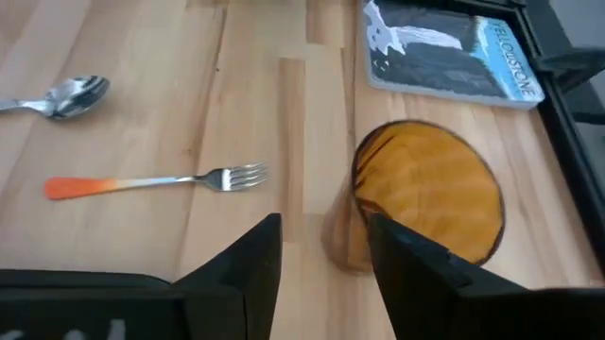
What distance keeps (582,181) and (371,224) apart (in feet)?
1.17

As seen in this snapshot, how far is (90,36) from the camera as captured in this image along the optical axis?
1.002ft

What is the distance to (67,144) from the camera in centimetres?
25.5

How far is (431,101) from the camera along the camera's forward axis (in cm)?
34.9

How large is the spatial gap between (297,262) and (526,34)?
0.44 metres

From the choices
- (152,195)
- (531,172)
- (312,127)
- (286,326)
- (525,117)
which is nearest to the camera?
(286,326)

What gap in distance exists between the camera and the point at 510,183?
12.70 inches

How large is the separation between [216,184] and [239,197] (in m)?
0.02

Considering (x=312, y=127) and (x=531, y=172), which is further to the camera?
(x=531, y=172)

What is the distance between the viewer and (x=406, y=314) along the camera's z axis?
0.08m

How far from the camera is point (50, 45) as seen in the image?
29.3cm

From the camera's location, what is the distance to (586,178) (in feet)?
1.06

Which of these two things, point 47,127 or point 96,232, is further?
point 47,127

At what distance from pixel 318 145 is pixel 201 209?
4.81 inches

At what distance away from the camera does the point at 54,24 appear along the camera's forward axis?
0.30 metres

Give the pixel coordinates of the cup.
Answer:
(430, 189)

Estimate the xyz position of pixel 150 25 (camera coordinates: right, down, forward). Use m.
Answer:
(-0.161, -0.156, 0.325)

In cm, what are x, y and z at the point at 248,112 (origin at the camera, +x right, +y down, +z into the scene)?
(-5.2, -5.8, 30.0)
